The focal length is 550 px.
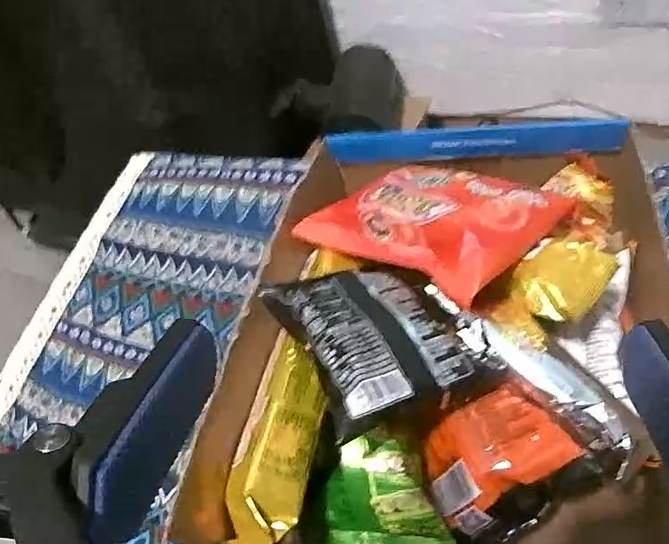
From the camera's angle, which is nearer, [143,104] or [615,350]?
[615,350]

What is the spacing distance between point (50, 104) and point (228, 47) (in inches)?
10.30

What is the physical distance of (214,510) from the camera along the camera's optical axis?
0.830 ft

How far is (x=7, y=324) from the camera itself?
1.085m

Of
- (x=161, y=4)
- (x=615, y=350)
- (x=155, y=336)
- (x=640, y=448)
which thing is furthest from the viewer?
(x=161, y=4)

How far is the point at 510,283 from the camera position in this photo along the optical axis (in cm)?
27.7

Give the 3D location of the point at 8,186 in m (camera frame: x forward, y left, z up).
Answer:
(0.978, 0.684, 0.141)

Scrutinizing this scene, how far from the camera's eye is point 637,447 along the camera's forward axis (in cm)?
22.9

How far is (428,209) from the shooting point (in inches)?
11.73

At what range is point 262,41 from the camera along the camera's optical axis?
0.777 metres

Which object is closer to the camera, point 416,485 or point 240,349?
point 416,485

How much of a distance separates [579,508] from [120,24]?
0.609m

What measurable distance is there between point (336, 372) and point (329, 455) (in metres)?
0.055

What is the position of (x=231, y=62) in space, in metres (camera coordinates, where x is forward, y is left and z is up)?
(0.721, 0.152, 0.289)

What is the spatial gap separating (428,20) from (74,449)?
3.197 feet

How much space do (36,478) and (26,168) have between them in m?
0.777

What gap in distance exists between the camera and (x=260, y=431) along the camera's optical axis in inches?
10.36

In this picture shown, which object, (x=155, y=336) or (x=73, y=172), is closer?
(x=155, y=336)

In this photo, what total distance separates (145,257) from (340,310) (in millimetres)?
315

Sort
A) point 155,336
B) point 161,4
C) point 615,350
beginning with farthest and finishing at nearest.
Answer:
point 161,4 → point 155,336 → point 615,350

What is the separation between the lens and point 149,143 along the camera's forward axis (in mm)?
653

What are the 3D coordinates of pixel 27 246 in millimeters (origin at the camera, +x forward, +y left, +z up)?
(1236, 789, 29)

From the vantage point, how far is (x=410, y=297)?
28.4 cm
